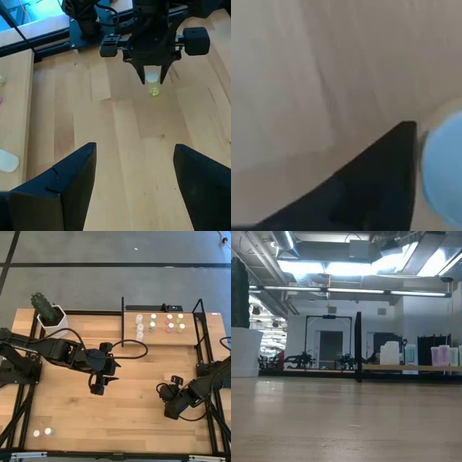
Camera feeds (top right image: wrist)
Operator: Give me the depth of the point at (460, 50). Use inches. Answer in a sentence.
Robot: From the viewpoint of this photo, the point at (460, 50) is 5.5 in away.
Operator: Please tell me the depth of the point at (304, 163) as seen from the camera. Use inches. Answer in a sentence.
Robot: Along the camera's viewing axis, the point at (304, 163) is 6.1 in out.
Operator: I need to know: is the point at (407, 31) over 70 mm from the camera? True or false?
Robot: True.
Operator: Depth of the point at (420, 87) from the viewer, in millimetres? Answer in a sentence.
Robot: From the lens, the point at (420, 87) is about 144 mm away.
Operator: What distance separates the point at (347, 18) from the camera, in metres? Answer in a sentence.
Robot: In this image, the depth of the point at (347, 18) is roughly 0.147 m.
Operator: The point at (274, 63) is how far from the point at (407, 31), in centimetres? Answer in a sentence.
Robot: The estimated distance from the point at (274, 63) to the point at (407, 31) is 4.8 cm.
